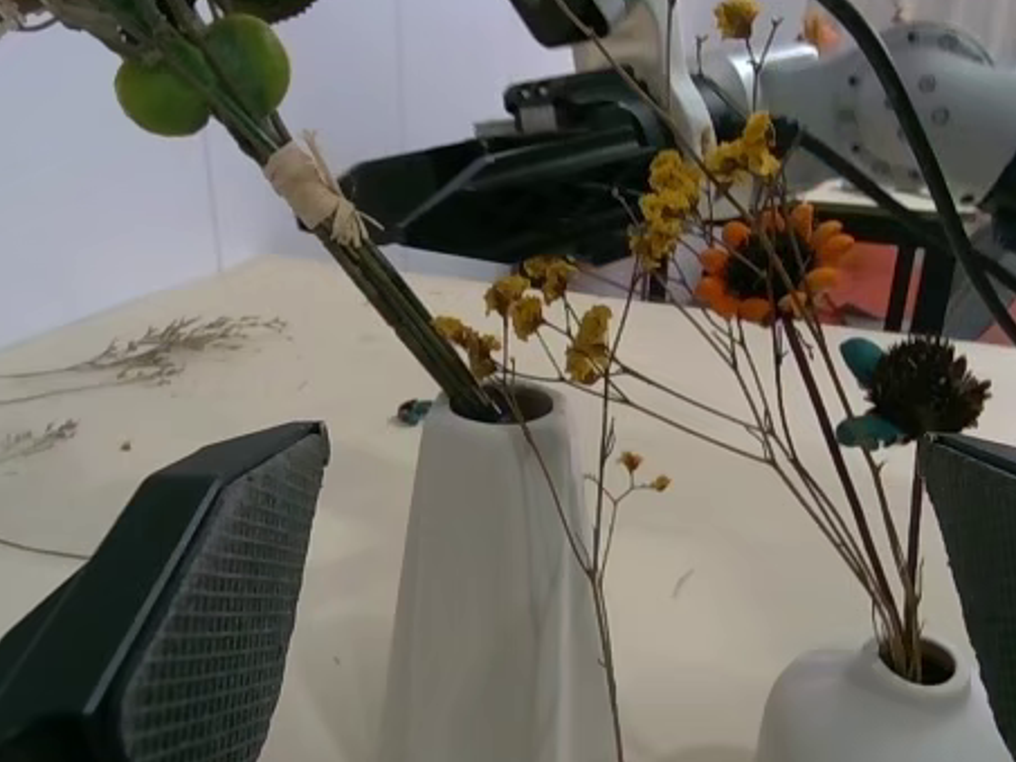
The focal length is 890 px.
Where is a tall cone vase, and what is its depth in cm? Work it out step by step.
Position in the image: (493, 626)
Edges: (394, 622), (594, 622)
Size in the image = 594 - 394 = 200 px
Physical size ≈ 6.0 cm
Distance from the camera = focal length · physical size / size in the image = 890 · 6.0 / 200 = 26.7 cm
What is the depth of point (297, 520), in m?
0.093
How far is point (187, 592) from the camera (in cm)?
6.7
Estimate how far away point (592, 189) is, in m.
0.265
